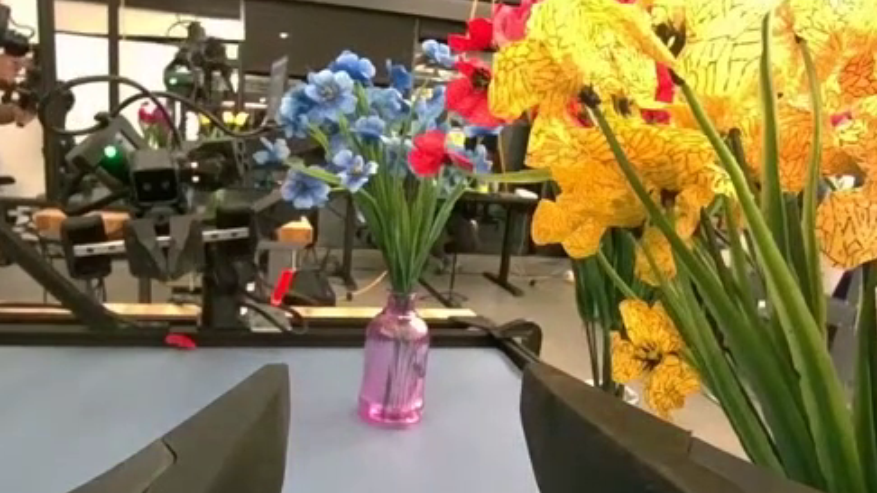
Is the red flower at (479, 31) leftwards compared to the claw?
No
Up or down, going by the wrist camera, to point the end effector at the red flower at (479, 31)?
up
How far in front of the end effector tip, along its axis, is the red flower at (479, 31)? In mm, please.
193
